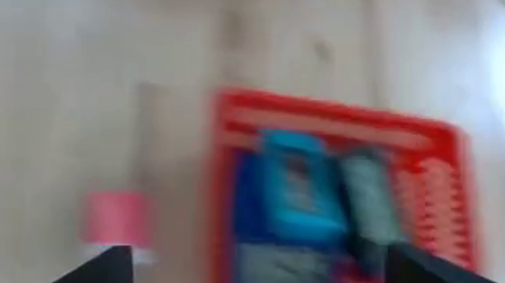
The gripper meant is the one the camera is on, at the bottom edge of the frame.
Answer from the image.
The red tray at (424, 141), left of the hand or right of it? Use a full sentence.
The red tray at (424, 141) is positioned to the gripper's right.
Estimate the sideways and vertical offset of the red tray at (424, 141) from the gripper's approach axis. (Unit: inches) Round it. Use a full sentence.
To center the red tray at (424, 141) on the tool axis, the gripper moves 4in to the right and 1in down.
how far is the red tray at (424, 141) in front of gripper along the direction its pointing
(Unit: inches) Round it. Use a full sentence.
The gripper's remaining advance to be level with the red tray at (424, 141) is 8in.
